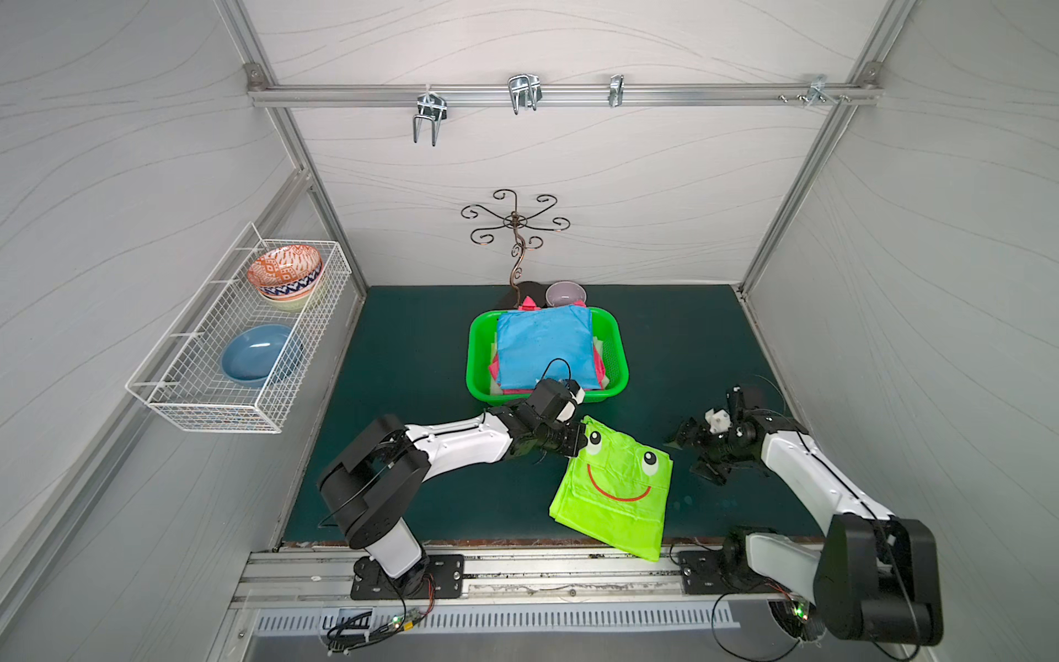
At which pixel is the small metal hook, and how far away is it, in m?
(616, 93), 0.793 m
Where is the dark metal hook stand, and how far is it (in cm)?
(483, 235), 87.3 cm
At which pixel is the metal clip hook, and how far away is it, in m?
(525, 89), 0.774 m
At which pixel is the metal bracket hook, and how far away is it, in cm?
(816, 89), 77.8 cm
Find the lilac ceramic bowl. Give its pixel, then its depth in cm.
(557, 293), 115.7 cm
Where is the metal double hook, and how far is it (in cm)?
(432, 106), 79.6 cm
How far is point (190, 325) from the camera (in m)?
0.627
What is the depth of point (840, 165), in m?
0.899
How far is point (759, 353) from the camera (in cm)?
110.1
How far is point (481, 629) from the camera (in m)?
0.706
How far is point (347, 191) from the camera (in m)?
1.001
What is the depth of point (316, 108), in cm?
85.9
